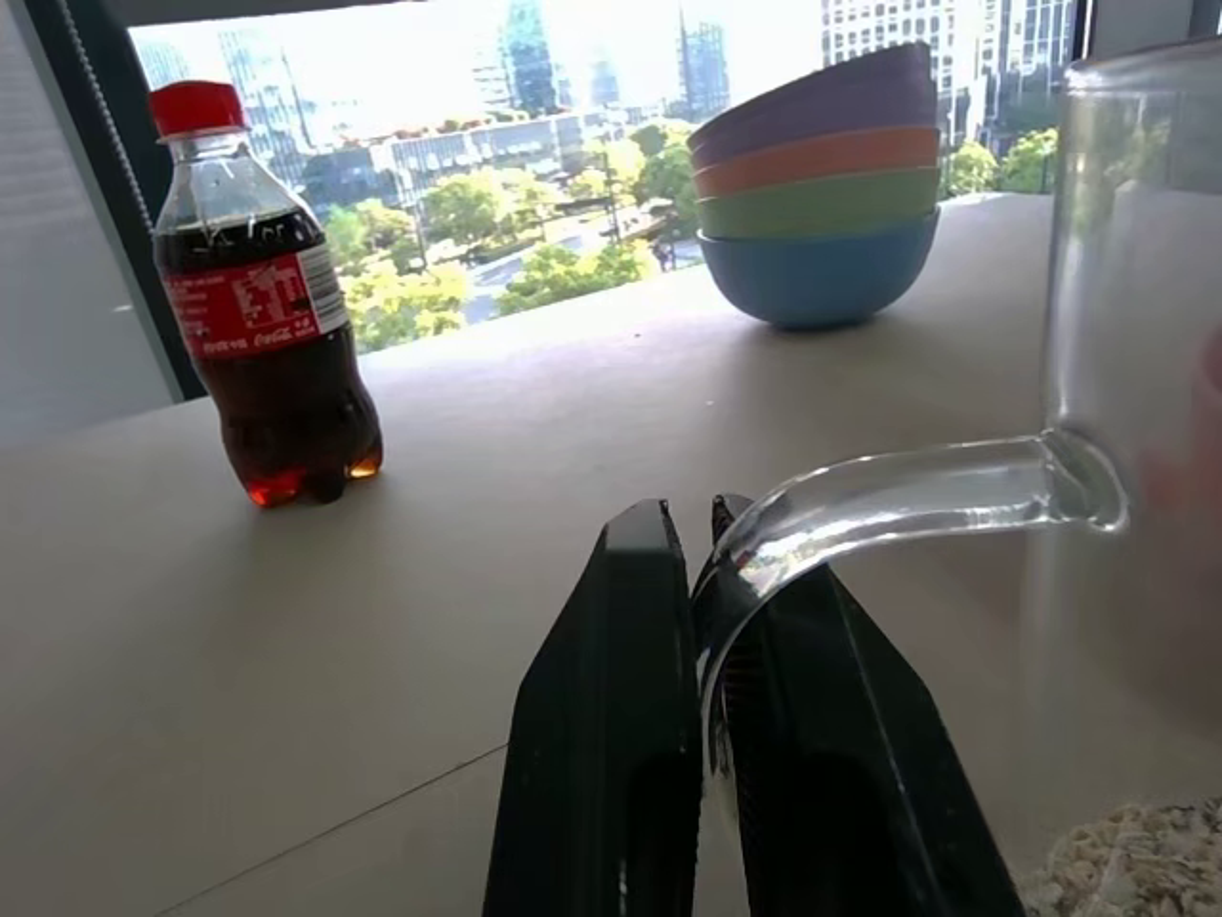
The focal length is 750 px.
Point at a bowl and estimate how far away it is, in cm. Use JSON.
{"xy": [842, 205], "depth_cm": 36.2}
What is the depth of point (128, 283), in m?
0.81
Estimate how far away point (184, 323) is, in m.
0.28
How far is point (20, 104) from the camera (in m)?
0.71
